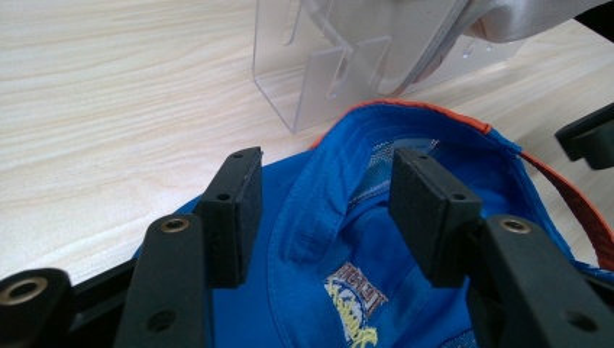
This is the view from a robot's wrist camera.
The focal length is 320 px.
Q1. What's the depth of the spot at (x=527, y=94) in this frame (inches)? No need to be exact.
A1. Approximately 13 inches.

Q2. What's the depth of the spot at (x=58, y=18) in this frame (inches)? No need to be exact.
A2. Approximately 10 inches.

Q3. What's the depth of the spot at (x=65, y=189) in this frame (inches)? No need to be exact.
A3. Approximately 7 inches.

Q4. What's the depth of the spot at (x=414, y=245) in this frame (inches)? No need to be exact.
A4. Approximately 4 inches.

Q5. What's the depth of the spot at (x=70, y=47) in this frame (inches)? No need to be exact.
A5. Approximately 9 inches.

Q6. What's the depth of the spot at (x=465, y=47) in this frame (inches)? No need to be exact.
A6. Approximately 11 inches.

